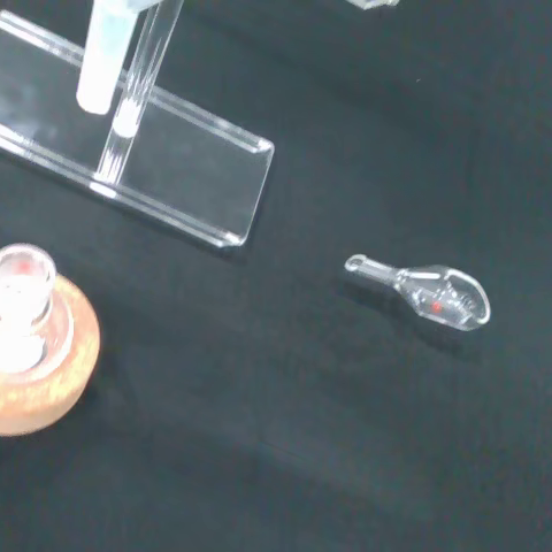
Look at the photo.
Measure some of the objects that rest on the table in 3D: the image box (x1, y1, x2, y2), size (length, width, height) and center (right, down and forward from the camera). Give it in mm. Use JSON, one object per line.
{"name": "small pear-shaped glass flask", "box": [345, 254, 491, 331], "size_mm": [104, 31, 22], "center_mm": [98, 10, 485]}

